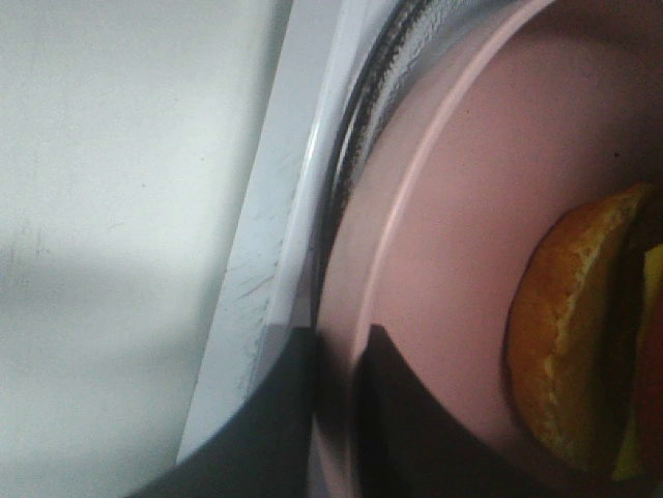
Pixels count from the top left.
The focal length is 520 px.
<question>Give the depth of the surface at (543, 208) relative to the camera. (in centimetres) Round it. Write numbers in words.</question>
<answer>seventeen centimetres</answer>
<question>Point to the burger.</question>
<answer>(570, 332)</answer>
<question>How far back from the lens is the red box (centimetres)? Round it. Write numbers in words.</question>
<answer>not in the image</answer>
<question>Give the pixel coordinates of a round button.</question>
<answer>not in the image</answer>
